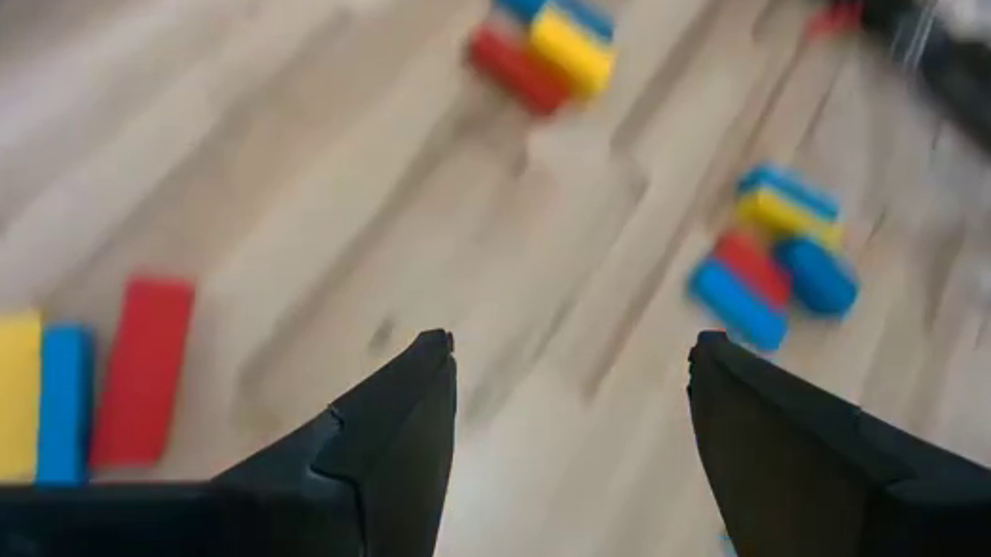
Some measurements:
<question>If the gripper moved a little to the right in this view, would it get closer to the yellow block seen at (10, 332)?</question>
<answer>no</answer>
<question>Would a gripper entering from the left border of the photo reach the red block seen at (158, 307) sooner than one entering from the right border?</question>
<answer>yes</answer>
